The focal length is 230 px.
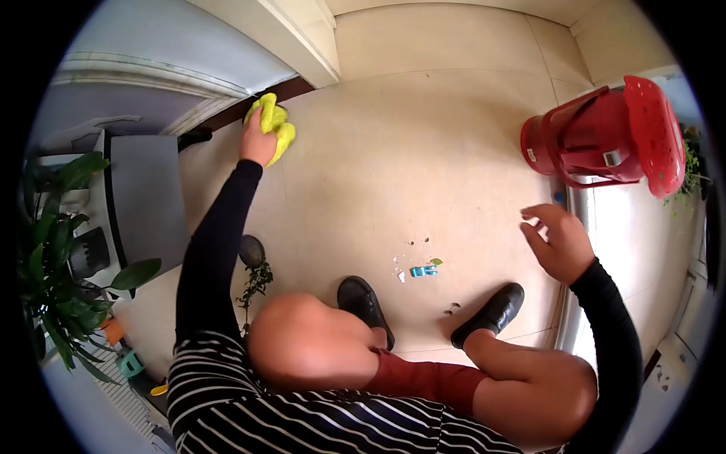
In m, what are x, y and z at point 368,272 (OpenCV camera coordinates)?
(0.002, 0.096, 0.616)

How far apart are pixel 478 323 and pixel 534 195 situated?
1.249ft

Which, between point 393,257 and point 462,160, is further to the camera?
point 393,257

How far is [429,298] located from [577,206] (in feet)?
1.601

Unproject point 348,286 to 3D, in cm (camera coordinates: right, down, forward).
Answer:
(-5.2, 13.7, 62.2)

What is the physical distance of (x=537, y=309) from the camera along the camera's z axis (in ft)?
1.931

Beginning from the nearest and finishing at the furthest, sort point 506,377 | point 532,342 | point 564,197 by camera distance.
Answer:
1. point 506,377
2. point 564,197
3. point 532,342

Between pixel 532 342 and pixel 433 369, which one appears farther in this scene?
pixel 532 342

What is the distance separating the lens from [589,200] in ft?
1.291

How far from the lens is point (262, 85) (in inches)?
16.40

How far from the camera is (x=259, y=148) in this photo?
1.267 feet

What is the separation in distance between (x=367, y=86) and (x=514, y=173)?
16.90 inches

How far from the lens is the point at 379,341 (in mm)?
541

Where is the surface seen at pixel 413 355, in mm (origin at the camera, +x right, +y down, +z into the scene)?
(144, 383, 664)

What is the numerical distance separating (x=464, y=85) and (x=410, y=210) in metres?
0.352

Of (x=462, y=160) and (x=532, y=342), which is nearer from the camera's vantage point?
(x=462, y=160)

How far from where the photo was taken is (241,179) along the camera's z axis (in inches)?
14.38

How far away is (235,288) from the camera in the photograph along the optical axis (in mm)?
587

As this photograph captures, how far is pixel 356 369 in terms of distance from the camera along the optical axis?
0.272 m

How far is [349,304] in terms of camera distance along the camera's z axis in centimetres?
61.3

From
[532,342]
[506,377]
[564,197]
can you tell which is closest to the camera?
[506,377]

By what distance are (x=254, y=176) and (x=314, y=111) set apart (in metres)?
0.260

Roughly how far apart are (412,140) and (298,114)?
303 mm
